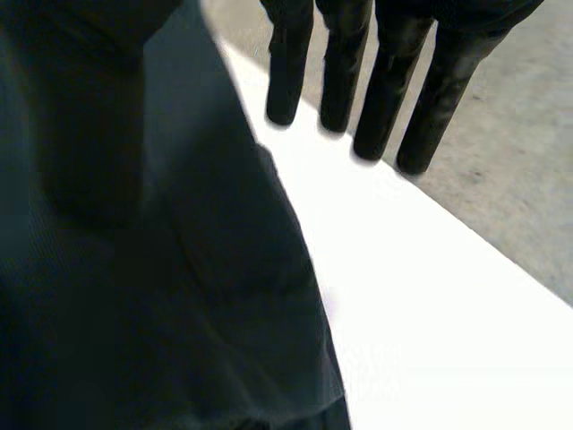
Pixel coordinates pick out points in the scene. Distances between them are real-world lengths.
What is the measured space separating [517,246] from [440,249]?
181 mm

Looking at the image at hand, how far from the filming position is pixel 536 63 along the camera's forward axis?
1.588ft

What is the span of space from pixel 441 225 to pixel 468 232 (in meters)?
0.06

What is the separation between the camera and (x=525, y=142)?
51.6 cm

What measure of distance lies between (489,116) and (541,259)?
0.773 feet

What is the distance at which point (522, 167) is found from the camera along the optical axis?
526 mm

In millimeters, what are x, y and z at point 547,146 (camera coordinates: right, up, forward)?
(380, 94, 502)

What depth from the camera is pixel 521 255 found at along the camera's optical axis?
0.56 metres

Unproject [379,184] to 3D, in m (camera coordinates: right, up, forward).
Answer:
(0.147, 0.042, 0.543)

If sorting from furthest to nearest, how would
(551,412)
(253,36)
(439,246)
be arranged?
(253,36) > (439,246) > (551,412)

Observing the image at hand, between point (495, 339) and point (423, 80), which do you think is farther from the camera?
point (423, 80)

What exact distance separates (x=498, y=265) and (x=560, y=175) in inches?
6.14

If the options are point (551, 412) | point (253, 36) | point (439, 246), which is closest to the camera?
point (551, 412)

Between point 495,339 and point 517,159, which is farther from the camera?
point 517,159

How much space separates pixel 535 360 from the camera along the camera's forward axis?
382mm

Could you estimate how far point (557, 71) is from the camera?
474mm

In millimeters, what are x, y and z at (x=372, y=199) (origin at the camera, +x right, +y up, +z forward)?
(125, 18, 497)

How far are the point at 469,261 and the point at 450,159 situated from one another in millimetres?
183

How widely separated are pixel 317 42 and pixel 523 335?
1.872 feet

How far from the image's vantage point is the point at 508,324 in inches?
16.12

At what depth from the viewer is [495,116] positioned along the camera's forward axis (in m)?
0.53

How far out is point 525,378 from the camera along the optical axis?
13.77 inches

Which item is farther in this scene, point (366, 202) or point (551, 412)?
point (366, 202)
